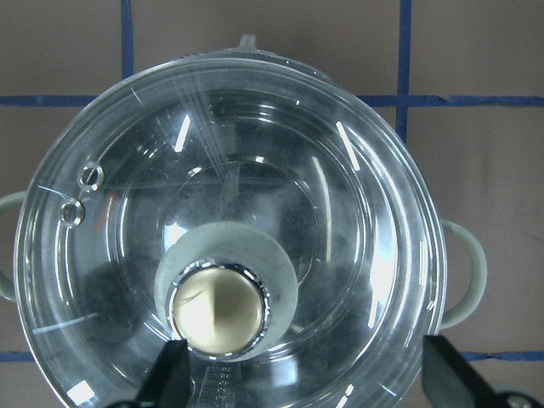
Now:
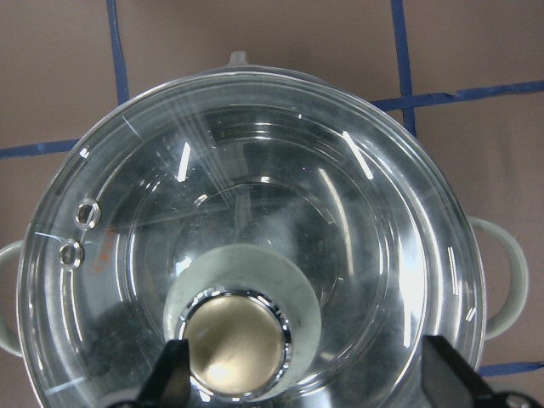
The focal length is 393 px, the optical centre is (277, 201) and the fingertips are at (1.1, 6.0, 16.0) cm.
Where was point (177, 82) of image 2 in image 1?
[187, 61]
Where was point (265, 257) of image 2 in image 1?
[255, 235]
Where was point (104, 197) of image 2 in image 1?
[104, 159]
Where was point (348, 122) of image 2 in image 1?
[346, 120]
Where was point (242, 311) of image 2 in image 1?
[229, 282]
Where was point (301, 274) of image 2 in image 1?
[285, 255]
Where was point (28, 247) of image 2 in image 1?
[30, 201]
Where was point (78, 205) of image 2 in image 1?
[82, 166]
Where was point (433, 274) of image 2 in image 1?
[402, 267]
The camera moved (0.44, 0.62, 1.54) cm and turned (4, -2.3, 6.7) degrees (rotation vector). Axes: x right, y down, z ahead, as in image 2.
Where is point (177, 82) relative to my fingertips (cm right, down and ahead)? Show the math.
In image 1: (187, 61)
Lens distortion: small
Without the rotation = (187, 61) rotated by (-4, 2.3, -6.7) degrees = (192, 102)
Parallax in y = 102 - 82 = 20 px
Pixels from centre = 102 - 201 = -99 px
Depth = (focal length * move down - pixels from centre * move ahead) / parallax = (393 * 0.62 - (-99) * 1.54) / 20 = (243.66 - (-152.46)) / 20 = 396.12 / 20 = 19.8 cm
Right of the camera = (x - centre x) * depth / focal length = (177 - 277) * 19.8 / 393 = -5.0 cm
Down from the camera = (y - centre y) * depth / focal length = (82 - 201) * 19.8 / 393 = -6.0 cm
Offset = (right, down, depth) - fingertips = (-5.0, -6.0, 19.8) - (1.1, 6.0, 16.0) = (-6.1, -12.0, 3.8) cm
Between the fingers? no
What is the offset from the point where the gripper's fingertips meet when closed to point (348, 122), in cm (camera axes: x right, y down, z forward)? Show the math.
In image 1: (346, 120)
Lens distortion: small
Without the rotation = (346, 120) rotated by (-4, 2.3, -6.7) degrees = (353, 139)
Parallax in y = 139 - 122 = 17 px
Pixels from centre = 139 - 201 = -62 px
Depth = (focal length * move down - pixels from centre * move ahead) / parallax = (393 * 0.62 - (-62) * 1.54) / 17 = (243.66 - (-95.48)) / 17 = 339.14 / 17 = 19.9 cm
Right of the camera = (x - centre x) * depth / focal length = (348 - 277) * 19.9 / 393 = 3.6 cm
Down from the camera = (y - centre y) * depth / focal length = (122 - 201) * 19.9 / 393 = -4.0 cm
Offset = (right, down, depth) - fingertips = (3.6, -4.0, 19.9) - (1.1, 6.0, 16.0) = (2.5, -10.0, 3.9) cm
Between the fingers? no
